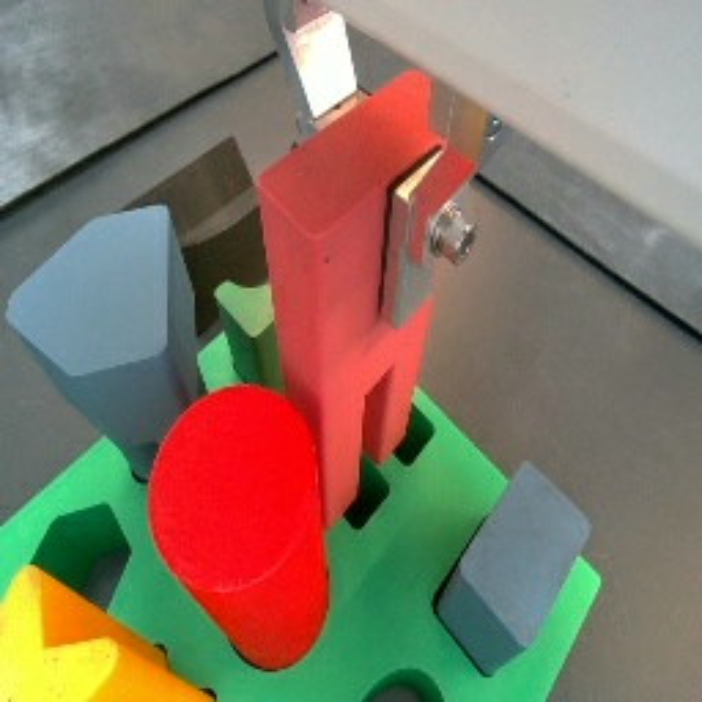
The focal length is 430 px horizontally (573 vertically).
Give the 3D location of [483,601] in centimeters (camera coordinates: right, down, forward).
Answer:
(5.3, 6.9, 15.9)

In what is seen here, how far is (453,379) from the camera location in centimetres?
32.3

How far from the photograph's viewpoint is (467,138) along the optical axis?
10.2 cm

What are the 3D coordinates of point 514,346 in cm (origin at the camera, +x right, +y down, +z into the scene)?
(13.4, -0.4, 33.6)

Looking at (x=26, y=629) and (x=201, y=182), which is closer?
(x=26, y=629)

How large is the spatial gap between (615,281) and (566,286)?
44mm

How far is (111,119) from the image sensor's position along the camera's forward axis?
17.67 inches

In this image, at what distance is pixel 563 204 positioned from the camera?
383mm

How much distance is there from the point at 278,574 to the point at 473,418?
8.65 inches

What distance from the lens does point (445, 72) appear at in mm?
73

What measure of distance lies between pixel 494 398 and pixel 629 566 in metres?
0.111

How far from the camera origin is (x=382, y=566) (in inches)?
8.41

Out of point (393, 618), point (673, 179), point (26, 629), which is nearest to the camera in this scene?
point (673, 179)

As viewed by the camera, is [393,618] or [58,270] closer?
[58,270]

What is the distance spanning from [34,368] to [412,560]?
0.307 meters

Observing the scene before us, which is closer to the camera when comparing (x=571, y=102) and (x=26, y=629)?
(x=571, y=102)

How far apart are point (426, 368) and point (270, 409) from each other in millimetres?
209

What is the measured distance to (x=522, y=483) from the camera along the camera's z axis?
0.179m

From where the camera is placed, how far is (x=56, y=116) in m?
0.425

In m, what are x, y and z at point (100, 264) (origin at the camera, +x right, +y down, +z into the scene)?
(-0.096, -0.026, 0.168)

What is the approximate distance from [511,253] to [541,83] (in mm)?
343

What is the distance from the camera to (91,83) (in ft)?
1.448

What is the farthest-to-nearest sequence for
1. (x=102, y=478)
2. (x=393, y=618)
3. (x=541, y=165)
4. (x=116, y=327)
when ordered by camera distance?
(x=541, y=165)
(x=102, y=478)
(x=393, y=618)
(x=116, y=327)
